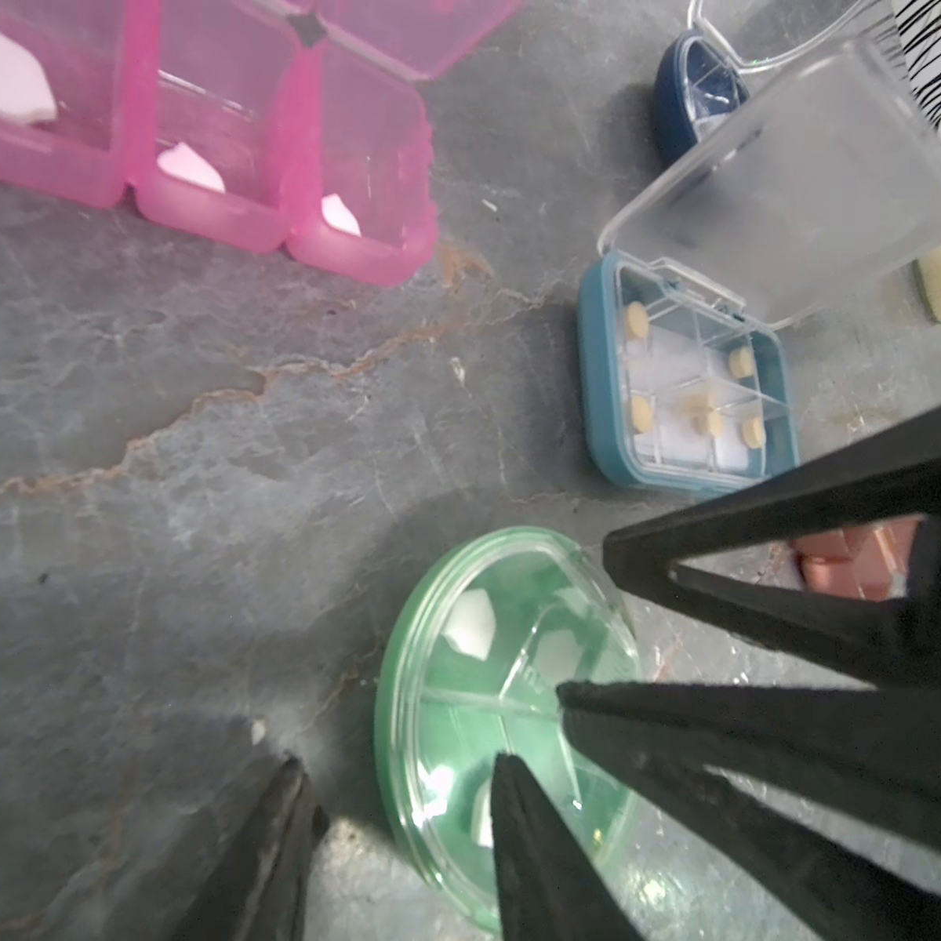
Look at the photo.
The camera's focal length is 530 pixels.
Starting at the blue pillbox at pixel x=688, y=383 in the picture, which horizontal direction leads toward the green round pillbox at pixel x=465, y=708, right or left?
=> left
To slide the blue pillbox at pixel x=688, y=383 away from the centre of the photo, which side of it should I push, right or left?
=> left
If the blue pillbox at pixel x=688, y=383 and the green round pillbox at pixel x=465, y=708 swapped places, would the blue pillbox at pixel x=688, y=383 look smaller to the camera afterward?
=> no
